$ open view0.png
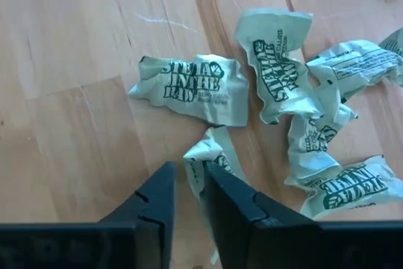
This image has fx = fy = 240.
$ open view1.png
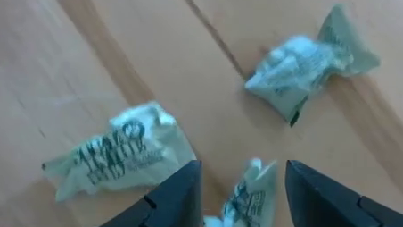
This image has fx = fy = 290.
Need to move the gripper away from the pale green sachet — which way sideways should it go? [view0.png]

left

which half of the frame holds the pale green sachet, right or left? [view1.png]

right

